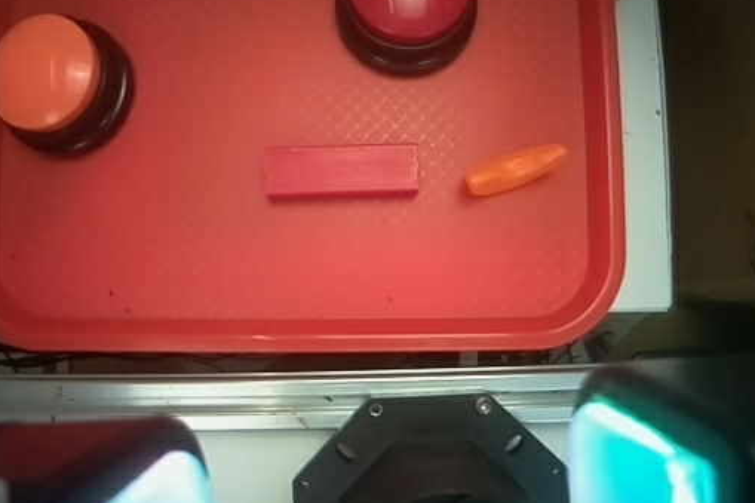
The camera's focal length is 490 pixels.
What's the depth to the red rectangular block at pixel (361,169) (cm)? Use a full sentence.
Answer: The estimated depth of the red rectangular block at pixel (361,169) from the camera is 28.7 cm.
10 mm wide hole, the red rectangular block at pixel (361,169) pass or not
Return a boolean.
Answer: False
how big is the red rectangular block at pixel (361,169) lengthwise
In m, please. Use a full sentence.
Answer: The longest visible dimension of the red rectangular block at pixel (361,169) is 0.089 m.
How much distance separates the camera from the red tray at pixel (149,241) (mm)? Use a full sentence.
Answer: From the viewpoint of this photo, the red tray at pixel (149,241) is 294 mm away.
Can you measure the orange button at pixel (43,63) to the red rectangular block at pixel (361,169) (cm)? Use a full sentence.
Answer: The red rectangular block at pixel (361,169) lies at a distance from the orange button at pixel (43,63) of about 19.2 cm.
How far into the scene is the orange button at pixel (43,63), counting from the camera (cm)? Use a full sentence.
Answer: The orange button at pixel (43,63) is at a depth of 26.3 cm.
